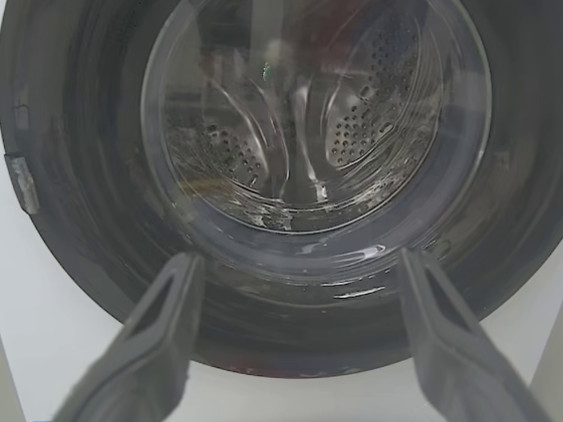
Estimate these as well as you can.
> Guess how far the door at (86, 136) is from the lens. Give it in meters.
Approximately 0.403 m.
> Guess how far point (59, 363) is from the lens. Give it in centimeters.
Approximately 51.8 cm.
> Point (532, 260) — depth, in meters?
Approximately 0.453 m.
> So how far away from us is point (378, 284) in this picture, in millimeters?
Approximately 486 mm.
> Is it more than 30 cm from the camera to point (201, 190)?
Yes.
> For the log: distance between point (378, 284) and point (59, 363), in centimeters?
Approximately 33.6 cm.
